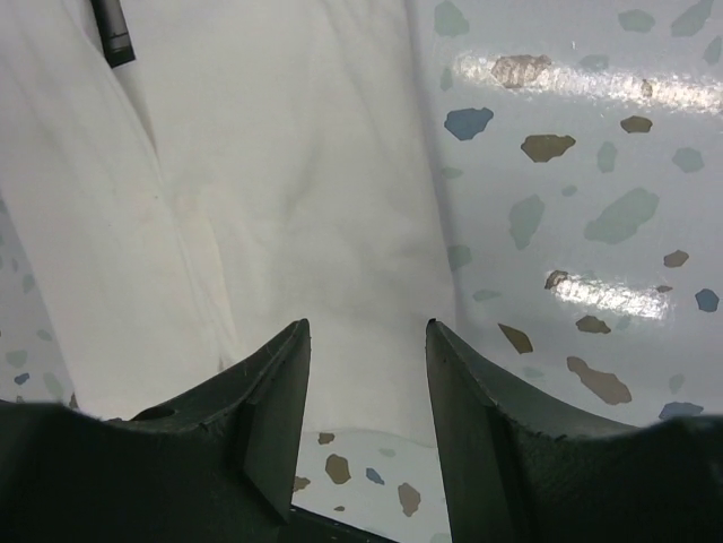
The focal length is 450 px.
| the surface at <220, 497> distance from lens | 2.5in |
| the surface at <271, 516> camera depth | 3.7in |
| the surface at <423, 182>/the surface at <359, 350> farther from lens | the surface at <359, 350> |
